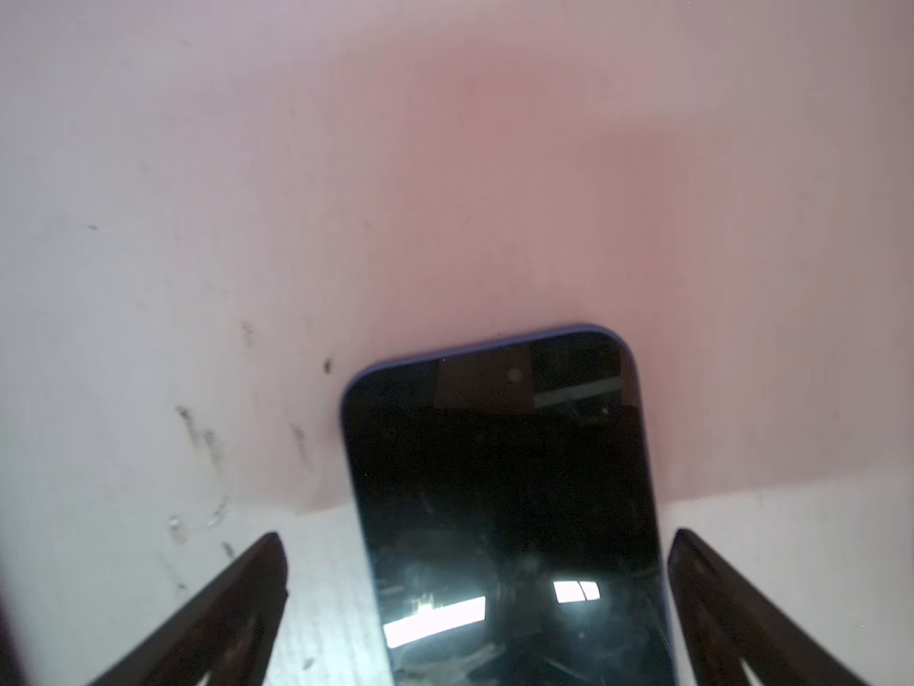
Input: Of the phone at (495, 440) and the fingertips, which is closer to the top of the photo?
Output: the phone at (495, 440)
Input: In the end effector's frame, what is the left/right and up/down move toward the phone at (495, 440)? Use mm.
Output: 3mm right, then 15mm up
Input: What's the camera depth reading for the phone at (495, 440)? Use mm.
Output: 106mm
